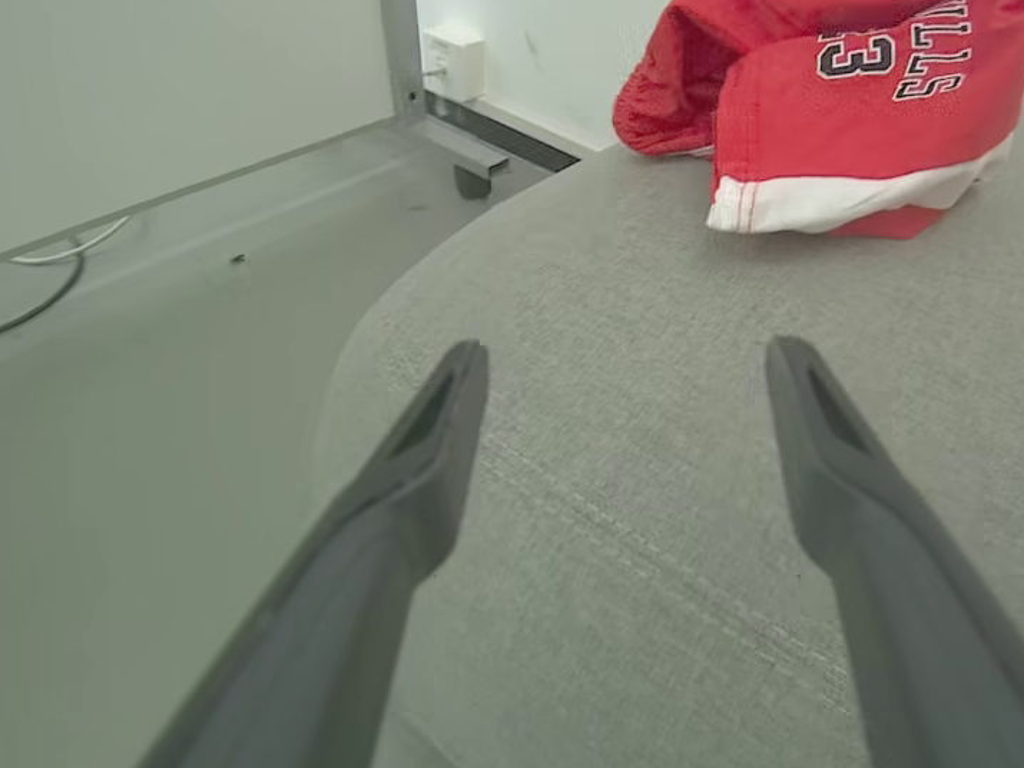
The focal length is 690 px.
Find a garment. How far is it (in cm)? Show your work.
Location: (829, 72)
Edge pixels: (622, 89), (1023, 89)
Size in the image = 1023 - 622 = 401 px
Actual size ≈ 18.0 cm
Depth = focal length * actual size / size in the image = 690 * 18.0 / 401 = 31.0 cm
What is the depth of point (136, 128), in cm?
70.5
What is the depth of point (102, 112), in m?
0.675
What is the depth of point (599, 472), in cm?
23.3
